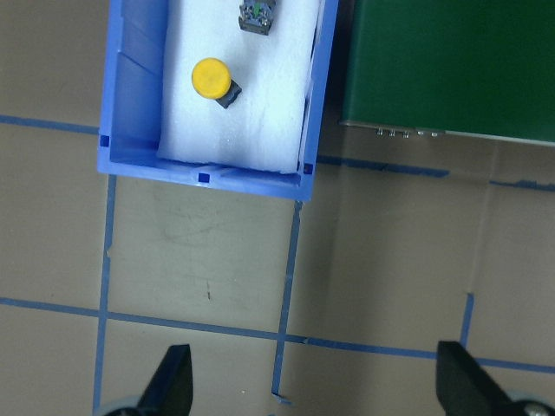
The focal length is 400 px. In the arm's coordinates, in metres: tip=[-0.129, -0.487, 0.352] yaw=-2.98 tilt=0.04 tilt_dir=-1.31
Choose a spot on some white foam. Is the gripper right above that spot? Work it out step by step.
White foam: pixel (255, 134)
Going straight down, the gripper lands at: (292, 231)
Offset right in the image: about -0.042 m
Offset up in the image: about 0.121 m
Image right, in the arm's axes = (cos(yaw), sin(yaw)) = (cos(-2.98), sin(-2.98)) = (-0.987, -0.161)
Image up, in the arm's axes = (-sin(yaw), cos(yaw)) = (0.161, -0.987)
Move = offset right * image right + offset up * image up = -0.042 * (-0.987, -0.161) + 0.121 * (0.161, -0.987) = (0.061, -0.113) m
Goal = tip + move = (-0.129, -0.487) + (0.061, -0.113) = (-0.068, -0.600) m
Length of the move = sqrt(0.061^2 + (-0.113)^2) = 0.128 m
Lined up (within 0.02 m)? 0.128 >= 0.02, so no
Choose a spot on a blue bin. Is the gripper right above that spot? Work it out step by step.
Blue bin: pixel (132, 97)
Going straight down, the gripper lands at: (292, 231)
Offset right in the image: about -0.160 m
Offset up in the image: about 0.155 m
Image right, in the arm's axes = (cos(yaw), sin(yaw)) = (cos(-2.98), sin(-2.98)) = (-0.987, -0.161)
Image up, in the arm's axes = (-sin(yaw), cos(yaw)) = (0.161, -0.987)
Move = offset right * image right + offset up * image up = -0.160 * (-0.987, -0.161) + 0.155 * (0.161, -0.987) = (0.183, -0.127) m
Goal = tip + move = (-0.129, -0.487) + (0.183, -0.127) = (0.054, -0.614) m
Length of the move = sqrt(0.183^2 + (-0.127)^2) = 0.223 m
Lined up (within 0.02 m)? 0.223 >= 0.02, so no
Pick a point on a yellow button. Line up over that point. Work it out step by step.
Yellow button: pixel (211, 73)
Going straight down, the gripper lands at: (292, 231)
Offset right in the image: about -0.078 m
Offset up in the image: about 0.174 m
Image right, in the arm's axes = (cos(yaw), sin(yaw)) = (cos(-2.98), sin(-2.98)) = (-0.987, -0.161)
Image up, in the arm's axes = (-sin(yaw), cos(yaw)) = (0.161, -0.987)
Move = offset right * image right + offset up * image up = -0.078 * (-0.987, -0.161) + 0.174 * (0.161, -0.987) = (0.105, -0.159) m
Goal = tip + move = (-0.129, -0.487) + (0.105, -0.159) = (-0.024, -0.646) m
Length of the move = sqrt(0.105^2 + (-0.159)^2) = 0.191 m
Lined up already (within 0.02 m)? 0.191 >= 0.02, so no
